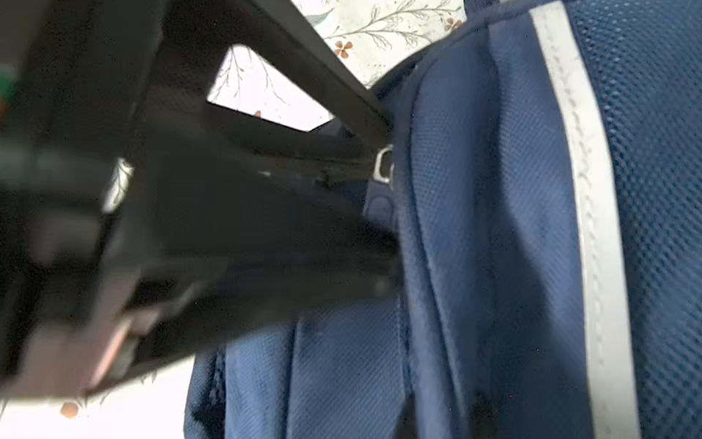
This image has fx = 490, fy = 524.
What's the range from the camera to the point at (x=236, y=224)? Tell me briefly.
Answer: The depth is 8.6 cm.
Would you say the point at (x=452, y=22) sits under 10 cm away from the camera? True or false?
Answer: false
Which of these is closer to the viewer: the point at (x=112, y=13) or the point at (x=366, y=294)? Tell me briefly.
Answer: The point at (x=112, y=13) is closer to the camera.
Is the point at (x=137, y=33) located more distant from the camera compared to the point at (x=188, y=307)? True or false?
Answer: false
